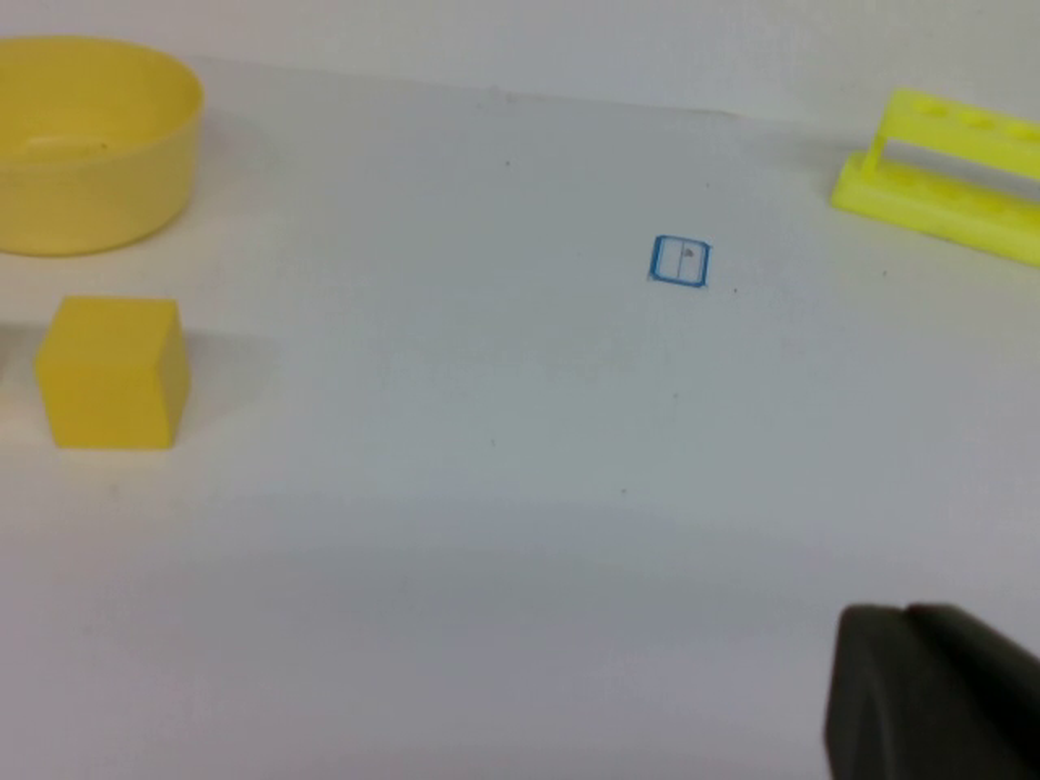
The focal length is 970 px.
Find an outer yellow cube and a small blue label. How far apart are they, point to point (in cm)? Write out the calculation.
Outer yellow cube: at (112, 371), depth ≈ 30.6 cm
Small blue label: at (681, 262), depth ≈ 44.8 cm
Offset across the image ≈ 21.0 cm
Depth offset = 44.8 − 30.6 = 14.2 cm
Total distance = √(offset across the image² + depth offset²) = √(21.0² + 14.2²) = 25.4 cm
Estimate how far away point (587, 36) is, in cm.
54.6
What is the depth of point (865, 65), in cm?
55.1
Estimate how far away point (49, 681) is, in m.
0.26
